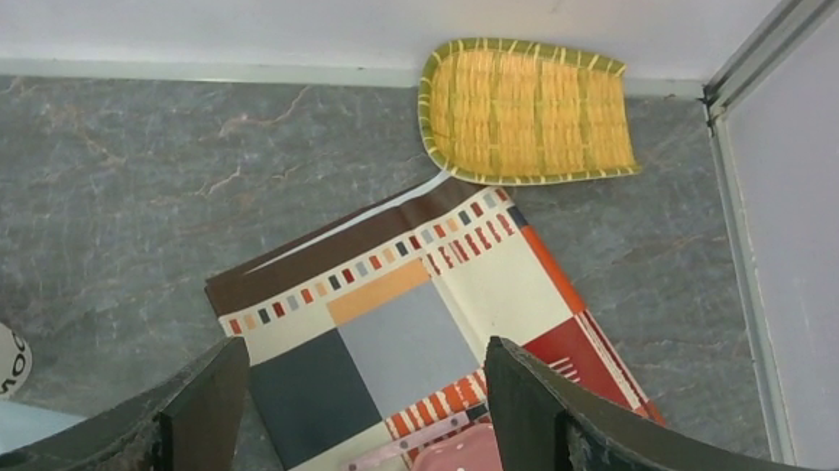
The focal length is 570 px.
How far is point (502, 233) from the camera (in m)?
0.531
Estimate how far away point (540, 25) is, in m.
0.556
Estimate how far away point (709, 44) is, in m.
0.573
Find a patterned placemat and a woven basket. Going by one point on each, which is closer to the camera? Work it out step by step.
Patterned placemat: pixel (398, 344), depth ≈ 50.4 cm
Woven basket: pixel (528, 110), depth ≈ 57.9 cm
Compare the depths: 50.4 < 57.9
Closer: patterned placemat
